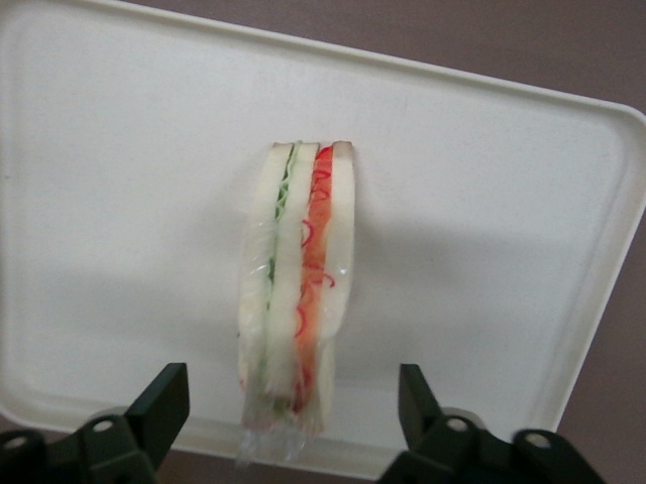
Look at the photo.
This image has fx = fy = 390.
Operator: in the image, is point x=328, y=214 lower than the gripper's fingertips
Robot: No.
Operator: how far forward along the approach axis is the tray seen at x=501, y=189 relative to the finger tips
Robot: 81 mm.
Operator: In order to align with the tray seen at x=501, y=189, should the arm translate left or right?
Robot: Right.
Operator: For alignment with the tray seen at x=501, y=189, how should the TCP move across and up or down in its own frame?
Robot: 117 mm to the right, 75 mm up.
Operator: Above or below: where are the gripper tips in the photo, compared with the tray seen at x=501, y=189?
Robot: Below.
